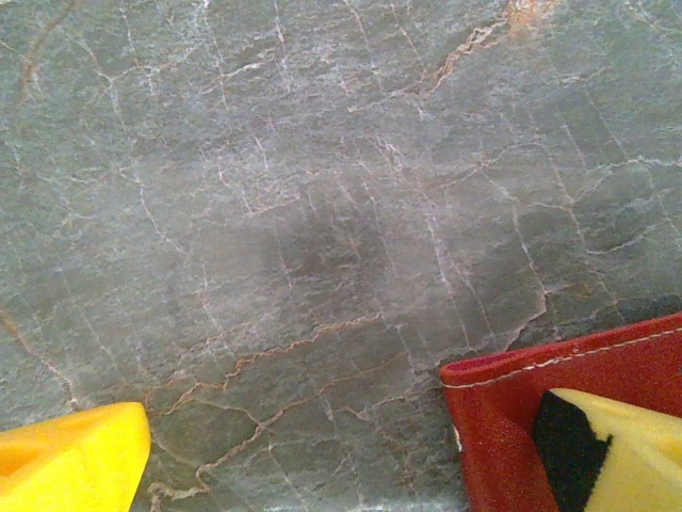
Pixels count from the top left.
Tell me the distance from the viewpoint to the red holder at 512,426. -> 0.097 m
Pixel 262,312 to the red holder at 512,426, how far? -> 0.064 m
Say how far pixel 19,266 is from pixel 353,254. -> 0.080 m
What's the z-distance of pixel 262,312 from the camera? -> 0.102 m
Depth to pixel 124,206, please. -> 0.100 m
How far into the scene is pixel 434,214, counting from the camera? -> 0.103 m
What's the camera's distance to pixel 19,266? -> 0.100 m
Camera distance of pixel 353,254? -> 0.102 m
